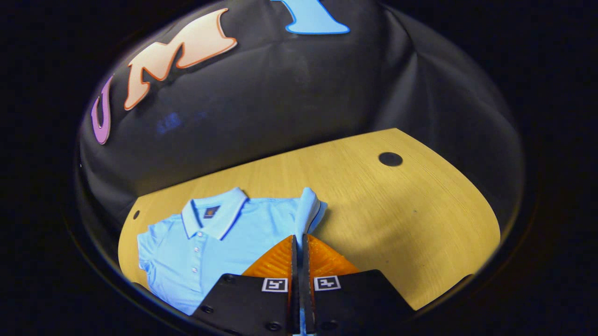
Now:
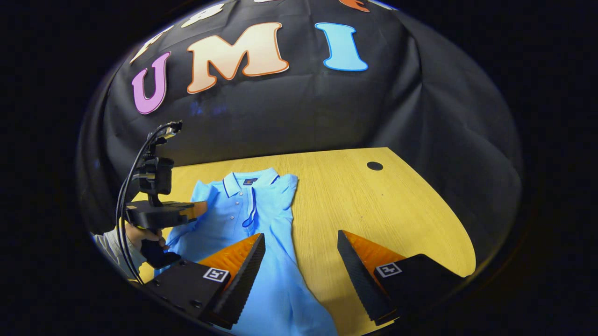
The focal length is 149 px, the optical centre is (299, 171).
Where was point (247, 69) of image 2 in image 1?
[182, 60]
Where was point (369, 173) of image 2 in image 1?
[384, 171]
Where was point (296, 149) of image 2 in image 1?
[271, 149]
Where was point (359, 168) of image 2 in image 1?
[368, 166]
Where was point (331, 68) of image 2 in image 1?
[299, 33]
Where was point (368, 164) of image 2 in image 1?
[380, 157]
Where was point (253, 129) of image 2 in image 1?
[206, 135]
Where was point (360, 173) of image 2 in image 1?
[371, 174]
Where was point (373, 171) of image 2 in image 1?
[389, 168]
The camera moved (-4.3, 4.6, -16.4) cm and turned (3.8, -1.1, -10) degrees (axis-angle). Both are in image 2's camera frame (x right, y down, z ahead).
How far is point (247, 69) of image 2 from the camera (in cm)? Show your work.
Match in image 1: (182, 60)
Lens distortion: too large to triangulate
Depth ≈ 34.7 cm
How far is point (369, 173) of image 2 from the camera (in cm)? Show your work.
Match in image 1: (384, 171)
Lens distortion: too large to triangulate
Depth ≈ 40.4 cm
